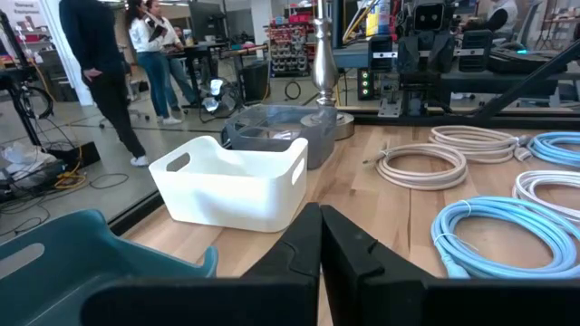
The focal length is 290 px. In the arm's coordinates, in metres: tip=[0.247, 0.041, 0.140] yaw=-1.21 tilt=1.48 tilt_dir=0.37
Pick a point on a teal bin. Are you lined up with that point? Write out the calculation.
Teal bin: at (67, 257)
Where the gripper would land if lowered straight down: below the image
Gap right in the image ≈ -0.247 m
Gap up in the image ≈ 0.130 m
Image right, in the arm's axes = (cos(yaw), sin(yaw)) = (cos(-1.21), sin(-1.21)) = (0.353, -0.936)
Image up, in the arm's axes = (-sin(yaw), cos(yaw)) = (0.936, 0.353)
Move = gap right × image right + gap up × image up = -0.247 × (0.353, -0.936) + 0.130 × (0.936, 0.353) = (0.034, 0.277) m
New position = tip + move = (0.247, 0.041) + (0.034, 0.277) = (0.281, 0.318) m
Distance to move = √(0.034² + 0.277²) = 0.279 m
Lined up (within 0.02 m)? 0.279 ≥ 0.02, so no
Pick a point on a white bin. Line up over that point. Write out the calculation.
White bin: at (236, 189)
Where the gripper would land if lowered straight down: below the image
Gap right in the image ≈ -0.089 m
Gap up in the image ≈ 0.216 m
Image right, in the arm's axes = (cos(yaw), sin(yaw)) = (cos(-1.21), sin(-1.21)) = (0.353, -0.936)
Image up, in the arm's axes = (-sin(yaw), cos(yaw)) = (0.936, 0.353)
Move = gap right × image right + gap up × image up = -0.089 × (0.353, -0.936) + 0.216 × (0.936, 0.353) = (0.171, 0.160) m
New position = tip + move = (0.247, 0.041) + (0.171, 0.160) = (0.418, 0.201) m
Distance to move = √(0.171² + 0.160²) = 0.234 m
Lined up before moving (within 0.02 m)? 0.234 ≥ 0.02, so no
